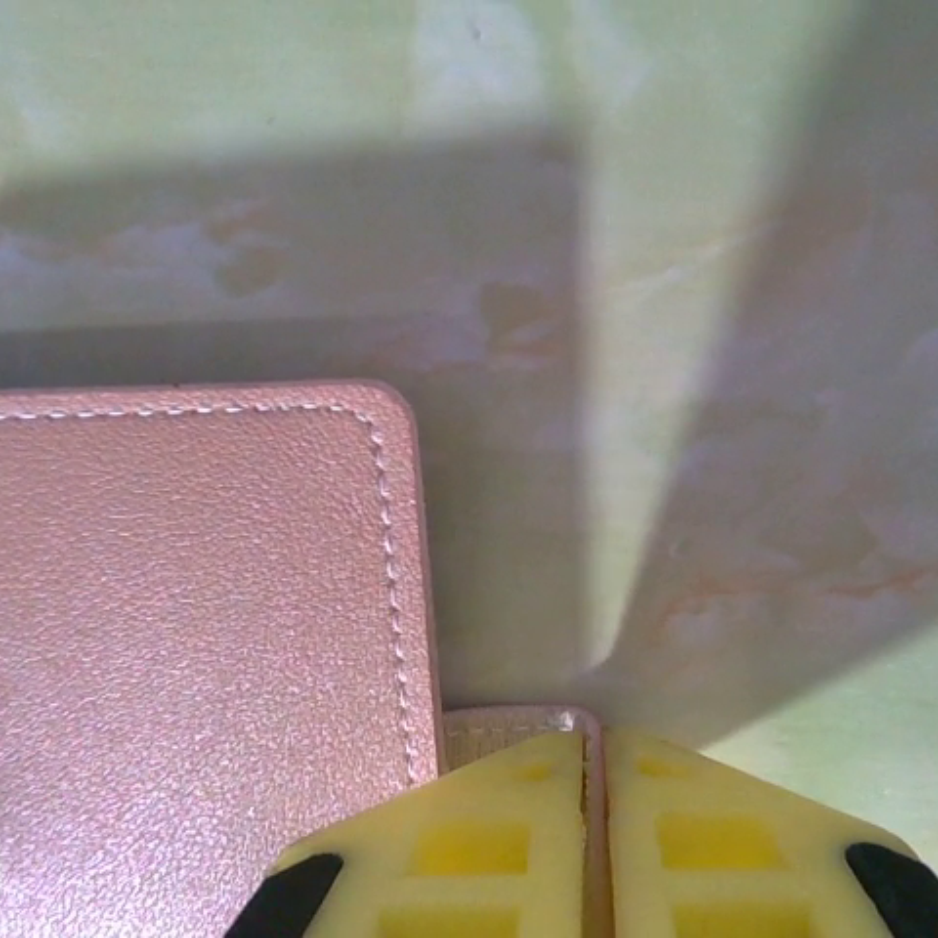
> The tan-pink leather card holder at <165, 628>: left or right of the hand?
left
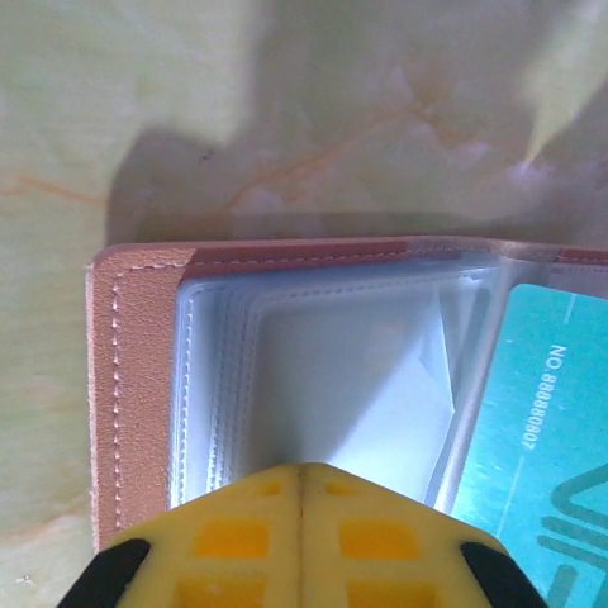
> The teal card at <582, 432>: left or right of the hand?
right
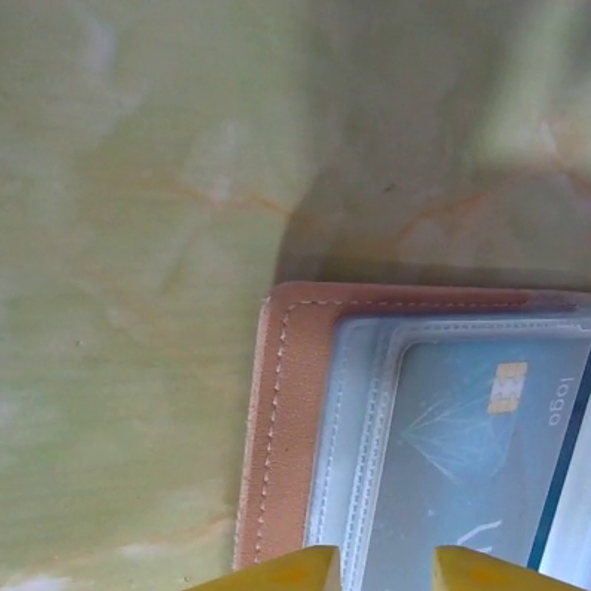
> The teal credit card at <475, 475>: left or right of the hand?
right
